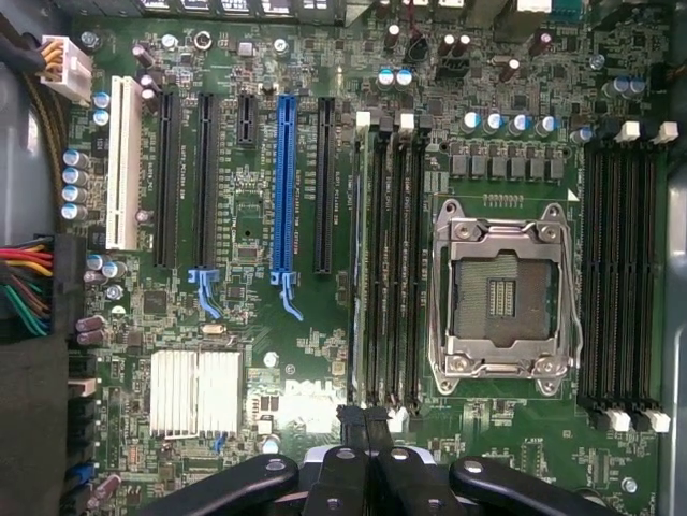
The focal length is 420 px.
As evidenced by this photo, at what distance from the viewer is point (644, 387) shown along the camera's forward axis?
227mm

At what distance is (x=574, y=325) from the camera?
0.739ft

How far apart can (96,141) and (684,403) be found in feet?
1.110

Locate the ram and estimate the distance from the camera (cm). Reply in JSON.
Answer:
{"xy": [364, 259], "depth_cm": 22.3}

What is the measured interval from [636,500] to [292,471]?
0.784 ft

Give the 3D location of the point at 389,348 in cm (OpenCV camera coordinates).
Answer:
(2.5, 4.6, 22.5)

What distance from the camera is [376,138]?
0.222m

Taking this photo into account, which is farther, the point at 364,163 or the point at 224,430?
the point at 224,430

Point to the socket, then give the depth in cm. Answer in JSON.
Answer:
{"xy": [499, 291], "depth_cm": 22.6}

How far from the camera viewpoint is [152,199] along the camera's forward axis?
0.732ft

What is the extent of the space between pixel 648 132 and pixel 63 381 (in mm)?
312

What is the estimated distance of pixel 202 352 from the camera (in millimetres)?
222

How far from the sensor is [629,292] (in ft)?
0.747

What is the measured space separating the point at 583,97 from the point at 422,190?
10.4 centimetres

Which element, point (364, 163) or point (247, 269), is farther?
point (247, 269)

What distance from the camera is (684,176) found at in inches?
8.86

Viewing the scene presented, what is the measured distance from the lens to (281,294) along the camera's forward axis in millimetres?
218

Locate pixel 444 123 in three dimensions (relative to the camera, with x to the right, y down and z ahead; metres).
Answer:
(0.055, -0.076, 0.228)

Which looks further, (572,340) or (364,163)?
(572,340)
